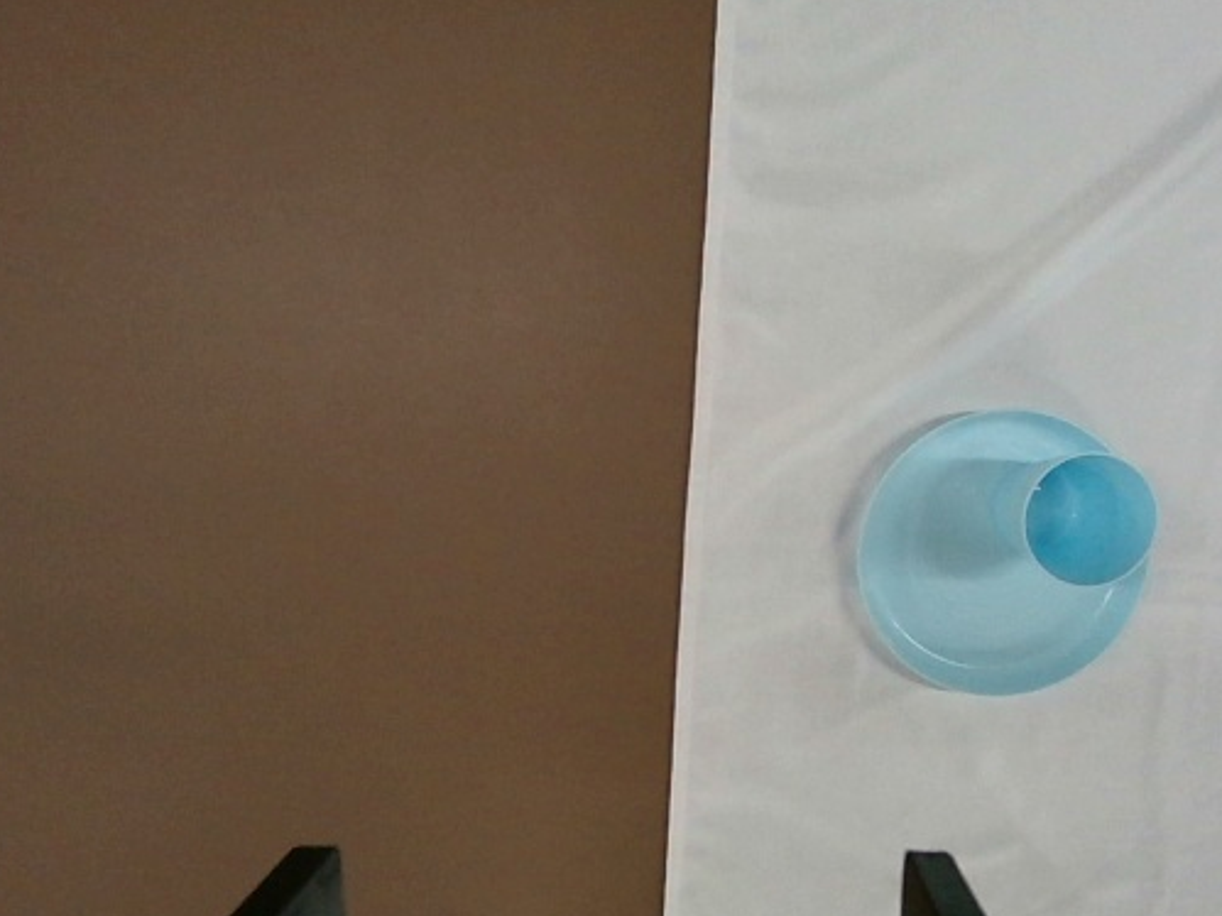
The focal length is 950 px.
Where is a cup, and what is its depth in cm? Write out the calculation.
Pixel: (1088, 518)
Edges: (993, 519), (1157, 519)
Size in pixels = 1157 - 993 = 164 px
True size ~ 10.3 cm
Distance from the camera = focal length * true size / size in pixels = 950 * 10.3 / 164 = 59.7 cm
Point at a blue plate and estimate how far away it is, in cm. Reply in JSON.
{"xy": [939, 606], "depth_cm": 62.1}
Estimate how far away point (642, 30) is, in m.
0.574
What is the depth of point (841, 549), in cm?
62.0
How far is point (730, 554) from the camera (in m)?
0.622
